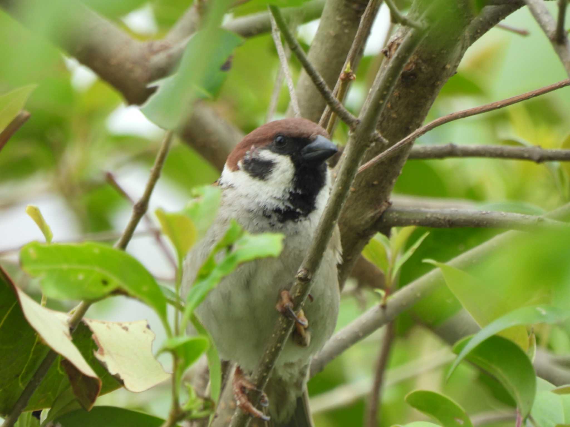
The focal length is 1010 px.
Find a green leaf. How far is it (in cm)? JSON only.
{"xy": [90, 274], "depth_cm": 25.0}
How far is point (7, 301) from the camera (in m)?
0.302
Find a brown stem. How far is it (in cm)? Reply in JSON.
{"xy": [312, 70], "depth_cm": 28.6}
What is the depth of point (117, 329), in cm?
30.7
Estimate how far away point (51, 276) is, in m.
0.248
